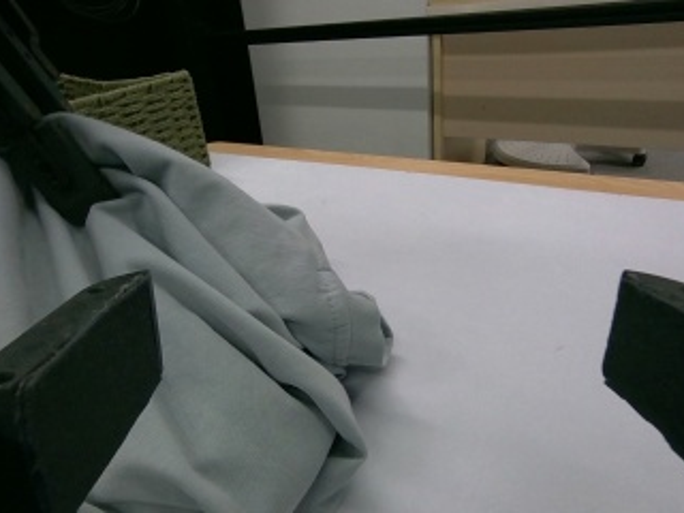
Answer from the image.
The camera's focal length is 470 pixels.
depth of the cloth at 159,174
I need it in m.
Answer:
roughly 0.192 meters
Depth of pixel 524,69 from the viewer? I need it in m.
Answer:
roughly 1.367 meters
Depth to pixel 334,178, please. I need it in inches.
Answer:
roughly 20.0 inches
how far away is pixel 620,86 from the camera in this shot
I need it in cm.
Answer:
roughly 125.6 centimeters
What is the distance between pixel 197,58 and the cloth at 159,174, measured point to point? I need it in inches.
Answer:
roughly 61.4 inches
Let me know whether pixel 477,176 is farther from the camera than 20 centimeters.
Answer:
yes
